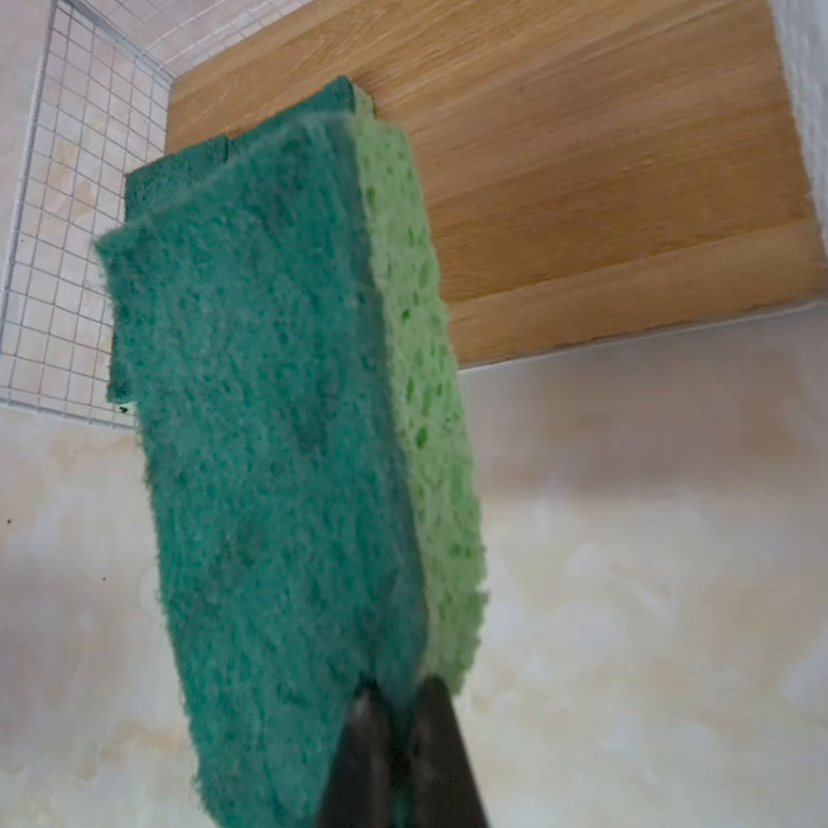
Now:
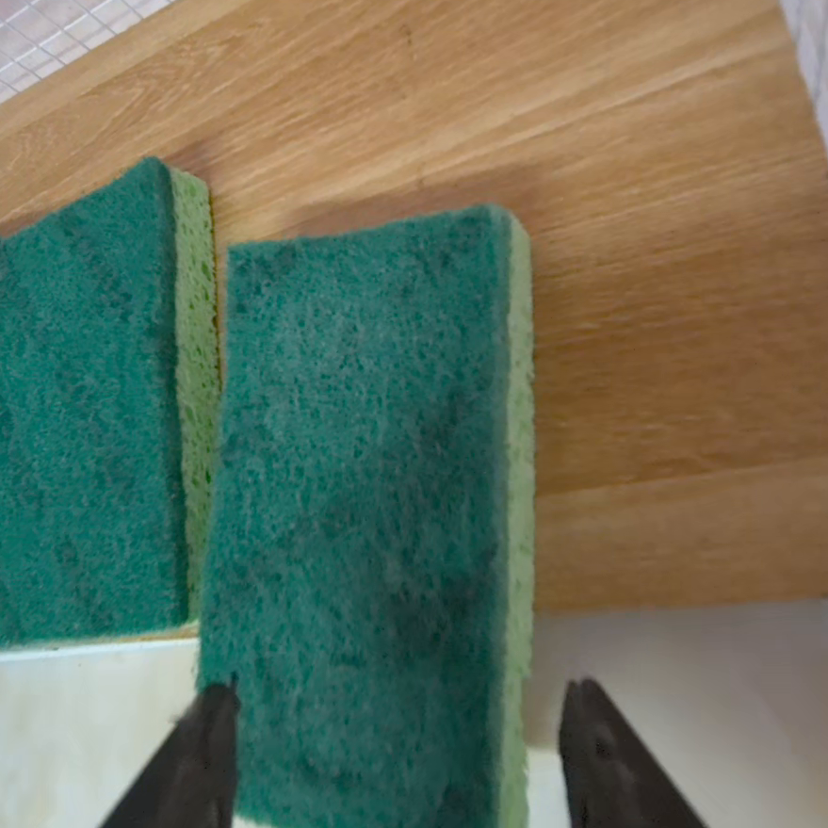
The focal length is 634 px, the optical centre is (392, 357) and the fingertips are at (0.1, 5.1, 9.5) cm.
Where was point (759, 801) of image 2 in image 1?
[712, 442]
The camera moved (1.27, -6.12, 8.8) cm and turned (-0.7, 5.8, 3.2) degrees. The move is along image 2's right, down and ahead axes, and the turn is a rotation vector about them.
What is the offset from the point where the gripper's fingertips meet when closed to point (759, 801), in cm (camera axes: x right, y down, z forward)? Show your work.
In image 1: (712, 442)
Lens distortion: small
With the camera's turn undone = (712, 442) rotated by (0.7, -5.8, -3.2) degrees = (639, 415)
Parallax in y = 415 - 801 = -386 px
Pixels from centre = 415 - 357 = 58 px
Depth = (focal length × move down - pixels from centre × move ahead) / parallax = (634 × (-6.12) - 58 × 8.8) / (-386) = (-3880.08 - 510.4) / (-386) = -4390.48 / (-386) = 11.4 cm
Right of the camera ≈ 6.6 cm
Down from the camera ≈ 7.5 cm
Offset = (right, down, depth) - fingertips = (6.6, 7.5, 11.4) - (0.1, 5.1, 9.5) = (6.5, 2.4, 1.9) cm
Between the fingers? no
